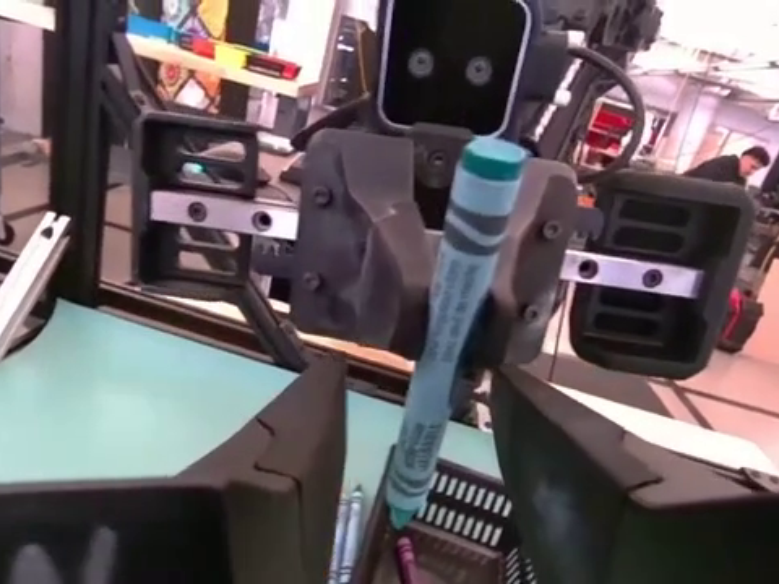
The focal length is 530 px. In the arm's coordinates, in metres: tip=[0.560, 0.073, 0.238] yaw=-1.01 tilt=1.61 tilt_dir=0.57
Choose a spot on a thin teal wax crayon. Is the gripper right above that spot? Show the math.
Thin teal wax crayon: pixel (443, 351)
Spot straight below the gripper: (436, 384)
Error right in the image ~ 0.002 m
Error up in the image ~ 0.011 m
Image right, in the arm's axes = (cos(yaw), sin(yaw)) = (cos(-1.01), sin(-1.01)) = (0.532, -0.847)
Image up, in the arm's axes = (-sin(yaw), cos(yaw)) = (0.847, 0.532)
Move = error right * image right + error up * image up = 0.002 * (0.532, -0.847) + 0.011 * (0.847, 0.532) = (0.010, 0.004) m
Goal = tip + move = (0.560, 0.073) + (0.010, 0.004) = (0.570, 0.077) m
Distance to move = sqrt(0.010**2 + 0.004**2) = 0.011 m
Lined up (within 0.02 m)? 0.011 < 0.02, so yes
